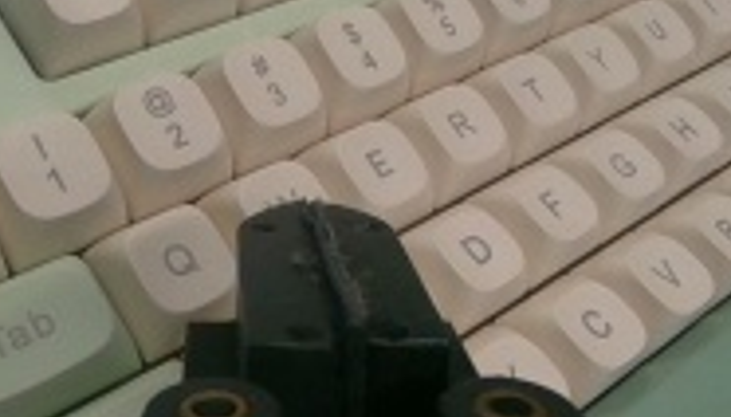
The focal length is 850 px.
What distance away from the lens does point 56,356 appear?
0.314 feet

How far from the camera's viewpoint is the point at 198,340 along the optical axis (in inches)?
3.85

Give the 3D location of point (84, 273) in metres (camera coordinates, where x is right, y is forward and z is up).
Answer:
(-0.035, 0.103, -0.008)

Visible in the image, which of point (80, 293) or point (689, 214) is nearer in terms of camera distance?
point (80, 293)

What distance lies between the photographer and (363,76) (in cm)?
13.7

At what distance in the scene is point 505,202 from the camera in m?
0.139

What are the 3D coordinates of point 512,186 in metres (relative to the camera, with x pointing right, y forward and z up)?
(0.023, 0.142, 0.003)

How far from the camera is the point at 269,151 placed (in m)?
0.127

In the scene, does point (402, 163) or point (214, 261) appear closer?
point (214, 261)

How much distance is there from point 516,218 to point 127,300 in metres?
0.064

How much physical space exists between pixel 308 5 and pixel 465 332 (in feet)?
0.203

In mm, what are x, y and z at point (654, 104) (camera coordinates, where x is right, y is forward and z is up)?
(52, 169, 19)

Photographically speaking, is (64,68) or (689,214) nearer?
(64,68)

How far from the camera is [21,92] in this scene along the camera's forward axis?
0.389 feet

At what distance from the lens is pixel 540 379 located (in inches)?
4.77

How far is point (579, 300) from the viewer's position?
134 millimetres

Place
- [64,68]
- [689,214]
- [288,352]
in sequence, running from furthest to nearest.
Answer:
[689,214] > [64,68] > [288,352]

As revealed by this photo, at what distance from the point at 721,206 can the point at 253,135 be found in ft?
0.275

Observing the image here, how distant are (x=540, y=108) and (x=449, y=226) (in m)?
0.033

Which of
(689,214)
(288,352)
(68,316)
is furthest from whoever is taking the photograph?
(689,214)

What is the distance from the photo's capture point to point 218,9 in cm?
13.7

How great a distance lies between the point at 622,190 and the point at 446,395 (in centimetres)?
8.3
